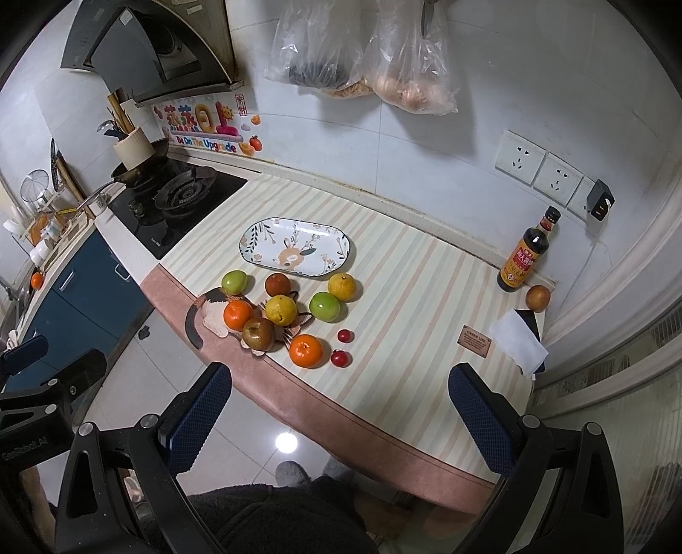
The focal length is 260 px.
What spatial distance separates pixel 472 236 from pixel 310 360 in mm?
487

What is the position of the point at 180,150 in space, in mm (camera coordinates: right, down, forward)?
(-787, -694, 1008)

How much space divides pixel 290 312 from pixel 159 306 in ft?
1.230

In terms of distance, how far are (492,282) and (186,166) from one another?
1231mm

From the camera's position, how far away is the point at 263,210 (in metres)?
0.730

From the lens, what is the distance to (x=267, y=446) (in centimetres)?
104.8

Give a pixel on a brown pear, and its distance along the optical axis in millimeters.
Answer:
(258, 333), 467 millimeters

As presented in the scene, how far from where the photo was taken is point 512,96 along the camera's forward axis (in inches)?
11.49

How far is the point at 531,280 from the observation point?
1.796 ft

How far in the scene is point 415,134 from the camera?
18.79 inches

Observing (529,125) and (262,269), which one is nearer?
(529,125)

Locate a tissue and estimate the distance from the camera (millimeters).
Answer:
(518, 341), 476 millimeters

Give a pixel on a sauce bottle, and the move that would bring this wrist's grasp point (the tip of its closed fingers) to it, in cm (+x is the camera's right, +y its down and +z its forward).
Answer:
(527,256), offset (40.0, -10.8, 32.6)

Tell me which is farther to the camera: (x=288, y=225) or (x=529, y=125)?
(x=288, y=225)

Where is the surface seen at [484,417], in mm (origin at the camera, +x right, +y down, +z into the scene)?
(54, 47, 78)

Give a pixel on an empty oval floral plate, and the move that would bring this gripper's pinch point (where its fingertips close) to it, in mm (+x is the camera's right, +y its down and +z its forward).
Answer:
[296,247], offset (-103, -139, 506)

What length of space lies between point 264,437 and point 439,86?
1371 mm

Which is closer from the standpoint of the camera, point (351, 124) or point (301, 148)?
point (351, 124)

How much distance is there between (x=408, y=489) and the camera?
355mm

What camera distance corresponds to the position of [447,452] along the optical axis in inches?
15.15

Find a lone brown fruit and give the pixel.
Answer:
(538,297)

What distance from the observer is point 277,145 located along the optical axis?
72.2cm
